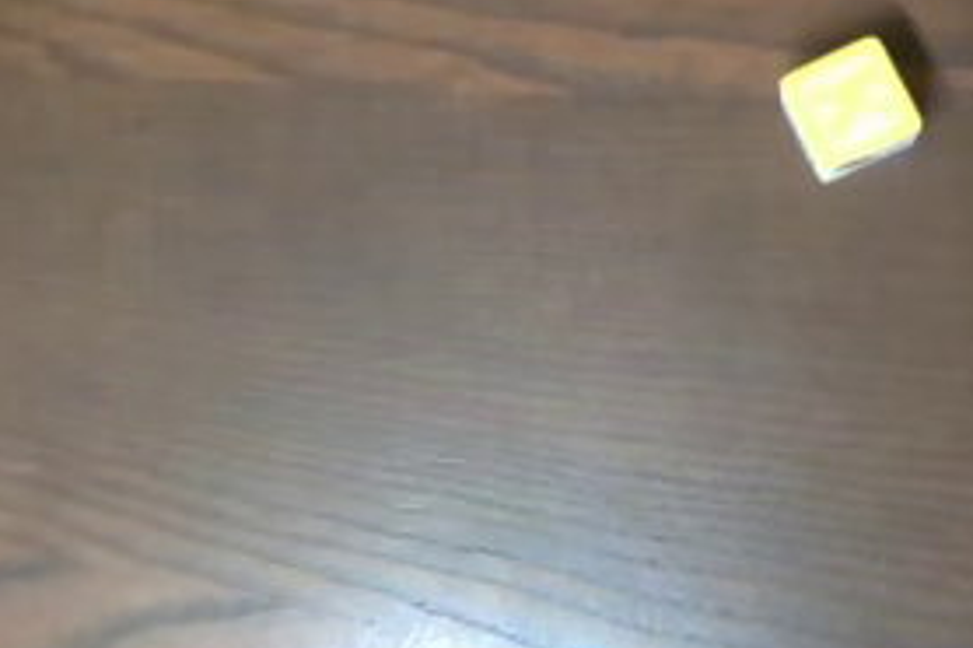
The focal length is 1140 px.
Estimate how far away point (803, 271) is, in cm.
34.9
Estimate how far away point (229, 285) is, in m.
0.408
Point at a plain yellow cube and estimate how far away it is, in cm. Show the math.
Location: (852, 113)
Edge pixels: (796, 136), (900, 84)
Size in the image = √((900 − 796)² + (136 − 84)²) = 116 px
Actual size ≈ 3.2 cm
Depth = focal length × actual size ÷ size in the image = 1140 × 3.2 ÷ 116 = 31.4 cm
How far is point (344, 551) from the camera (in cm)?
38.1
